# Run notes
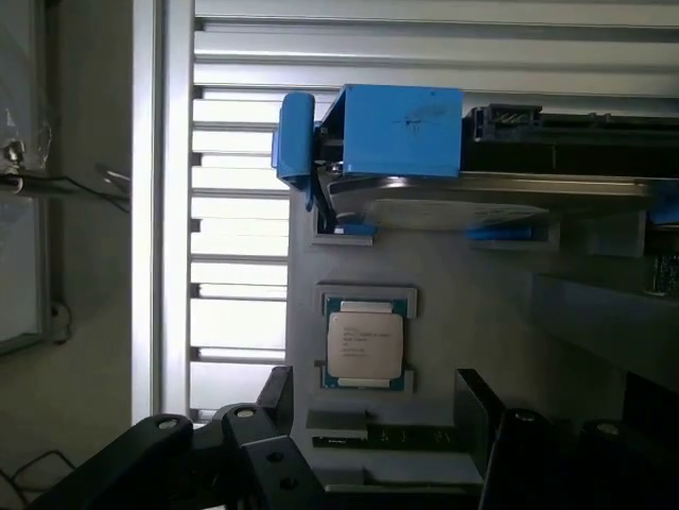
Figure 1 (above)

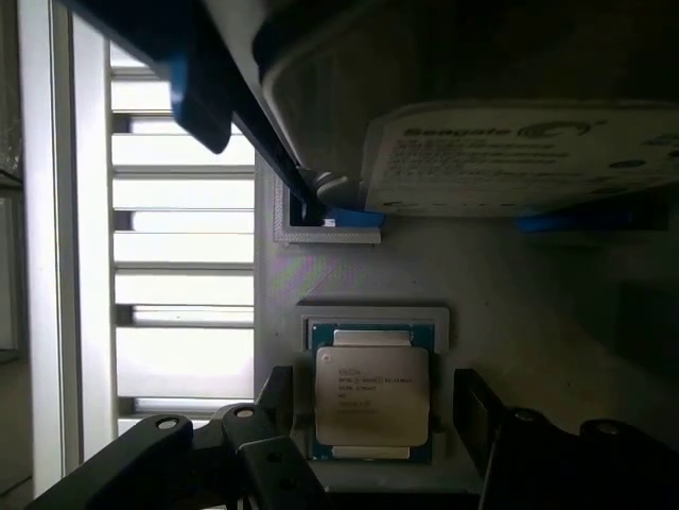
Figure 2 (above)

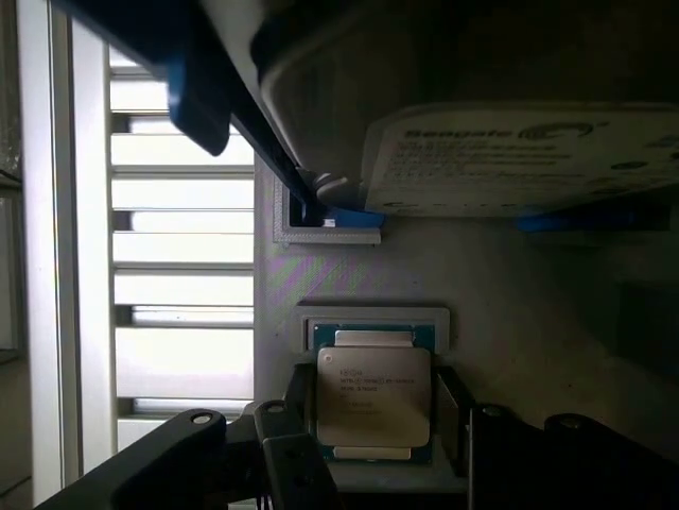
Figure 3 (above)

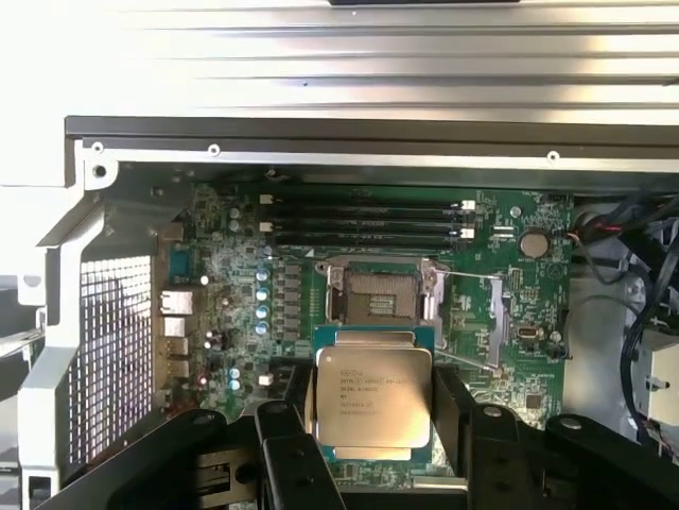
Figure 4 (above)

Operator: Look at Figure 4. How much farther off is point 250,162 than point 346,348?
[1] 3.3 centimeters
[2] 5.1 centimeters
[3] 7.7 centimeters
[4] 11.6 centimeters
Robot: 1
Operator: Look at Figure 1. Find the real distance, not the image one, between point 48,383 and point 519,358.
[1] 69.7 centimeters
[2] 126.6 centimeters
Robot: 2
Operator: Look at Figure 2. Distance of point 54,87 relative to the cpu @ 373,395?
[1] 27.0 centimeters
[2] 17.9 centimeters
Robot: 2
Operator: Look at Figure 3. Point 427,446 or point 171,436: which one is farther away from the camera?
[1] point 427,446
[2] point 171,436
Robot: 1
